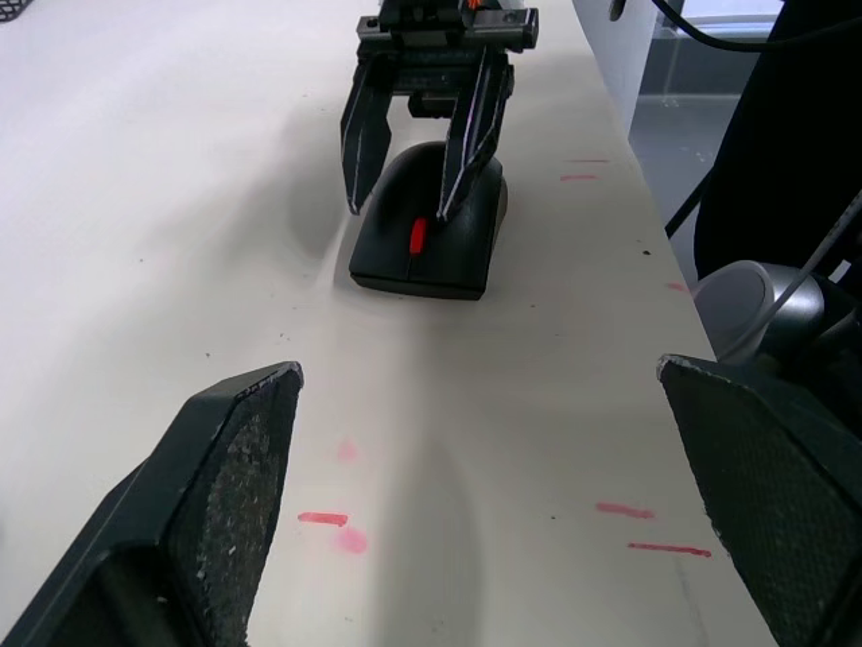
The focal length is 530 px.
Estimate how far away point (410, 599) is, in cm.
14.1
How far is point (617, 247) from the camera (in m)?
0.249
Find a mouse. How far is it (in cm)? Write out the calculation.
Location: (408, 252)
Opposite edges: (369, 205), (495, 238)
Size in the image = √((495 − 369)² + (238 − 205)²) = 130 px
Actual size ≈ 5.7 cm
Depth = focal length × actual size / size in the image = 530 × 5.7 / 130 = 23.2 cm
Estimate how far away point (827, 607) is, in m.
0.062
